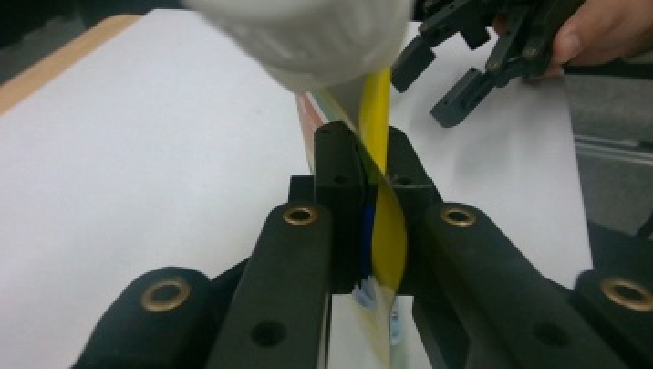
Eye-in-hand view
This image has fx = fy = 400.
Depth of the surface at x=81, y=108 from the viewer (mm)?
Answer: I'd estimate 382 millimeters.
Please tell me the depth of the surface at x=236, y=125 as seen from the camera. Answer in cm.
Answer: It's about 34 centimeters away.
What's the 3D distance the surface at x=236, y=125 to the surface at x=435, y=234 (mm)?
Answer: About 292 millimeters, straight-line.
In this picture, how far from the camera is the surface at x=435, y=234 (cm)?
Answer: It's about 7 centimeters away.
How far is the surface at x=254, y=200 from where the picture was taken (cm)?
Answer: About 28 centimeters from the camera.
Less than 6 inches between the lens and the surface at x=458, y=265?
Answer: Yep
